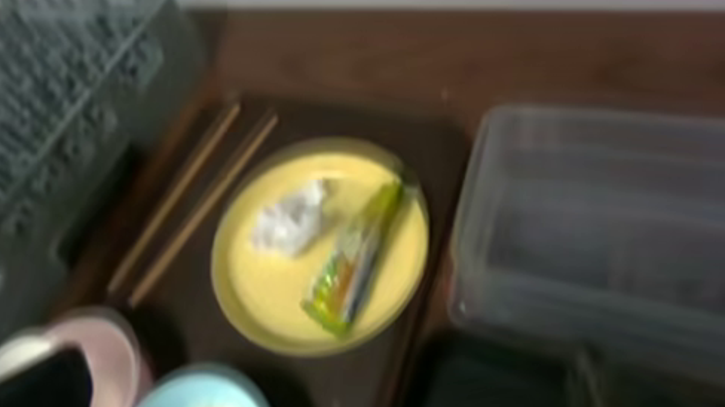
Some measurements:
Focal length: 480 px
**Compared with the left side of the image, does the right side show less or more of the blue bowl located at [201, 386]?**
Less

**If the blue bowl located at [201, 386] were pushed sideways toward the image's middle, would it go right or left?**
Right

